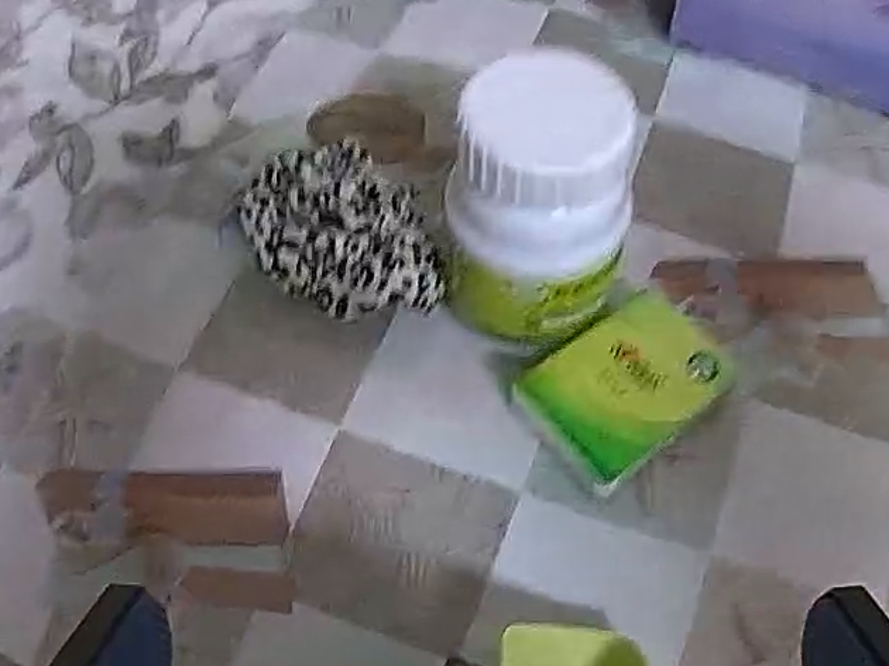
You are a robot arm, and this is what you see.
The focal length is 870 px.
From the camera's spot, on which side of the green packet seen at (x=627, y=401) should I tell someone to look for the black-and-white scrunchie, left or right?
left

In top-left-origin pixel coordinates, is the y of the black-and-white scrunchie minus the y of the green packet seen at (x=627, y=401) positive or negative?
negative

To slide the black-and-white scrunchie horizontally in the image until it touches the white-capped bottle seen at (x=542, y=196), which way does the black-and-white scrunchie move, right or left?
right

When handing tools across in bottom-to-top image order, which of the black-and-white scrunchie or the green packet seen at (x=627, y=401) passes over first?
the green packet

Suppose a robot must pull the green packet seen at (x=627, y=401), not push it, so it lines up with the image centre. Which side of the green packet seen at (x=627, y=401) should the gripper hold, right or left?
left

